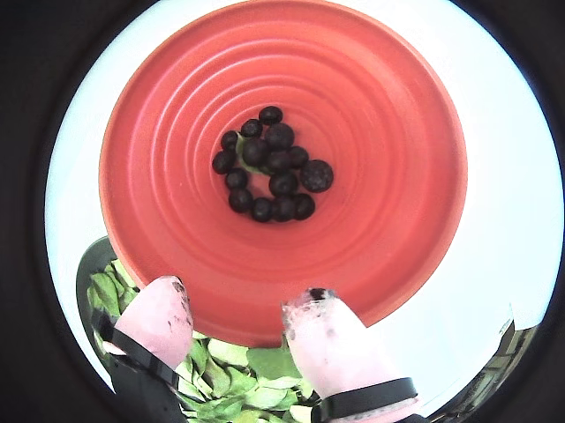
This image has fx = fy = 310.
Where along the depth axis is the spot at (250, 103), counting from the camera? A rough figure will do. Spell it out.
one hundred eighty-five millimetres

